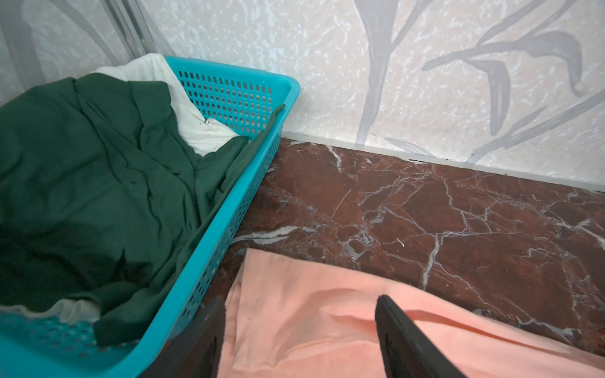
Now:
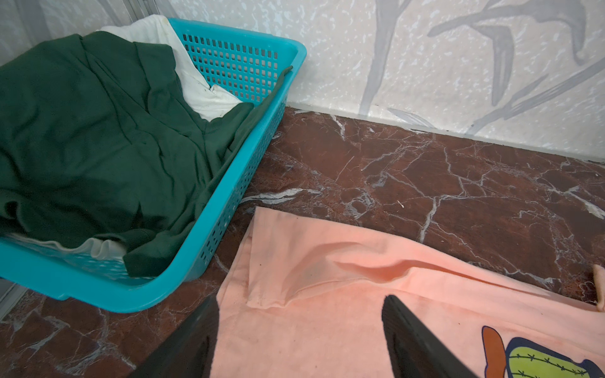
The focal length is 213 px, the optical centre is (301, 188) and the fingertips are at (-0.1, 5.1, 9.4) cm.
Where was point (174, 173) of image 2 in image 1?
[161, 215]
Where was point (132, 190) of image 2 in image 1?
[117, 234]
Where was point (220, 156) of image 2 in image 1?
[209, 198]
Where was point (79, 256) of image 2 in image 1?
[46, 321]
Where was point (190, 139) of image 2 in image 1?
[180, 178]
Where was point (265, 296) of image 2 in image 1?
[254, 356]
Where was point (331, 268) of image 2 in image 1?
[326, 323]
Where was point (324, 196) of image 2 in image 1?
[320, 234]
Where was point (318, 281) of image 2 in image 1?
[312, 339]
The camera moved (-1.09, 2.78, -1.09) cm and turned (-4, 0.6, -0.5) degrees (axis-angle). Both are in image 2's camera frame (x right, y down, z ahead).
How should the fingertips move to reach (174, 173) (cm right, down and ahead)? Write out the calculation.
Same point in image 1: (161, 215)
Lens distortion: small, but non-square pixels can throw off triangulation
Depth ≈ 25.3 cm
Right of the camera = (x − centre x) × depth ÷ focal length = (174 − 301) × 25.3 ÷ 213 = -15.1 cm
Down from the camera = (y − centre y) × depth ÷ focal length = (173 − 188) × 25.3 ÷ 213 = -1.8 cm
Offset = (right, down, depth) − fingertips = (-15.1, -1.8, 25.3) − (-0.1, 5.1, 9.4) = (-15.0, -6.9, 15.9) cm
If I closed now, would that point be between the fingertips? no
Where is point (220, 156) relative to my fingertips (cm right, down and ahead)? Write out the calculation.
Same point in image 1: (209, 198)
Lens distortion: small, but non-square pixels can throw off triangulation
Depth ≈ 25.0 cm
Right of the camera ≈ -9.5 cm
Down from the camera ≈ -3.5 cm
Offset = (right, down, depth) − fingertips = (-9.5, -3.5, 25.0) − (-0.1, 5.1, 9.4) = (-9.4, -8.6, 15.6) cm
If I closed now, would that point be between the fingertips? no
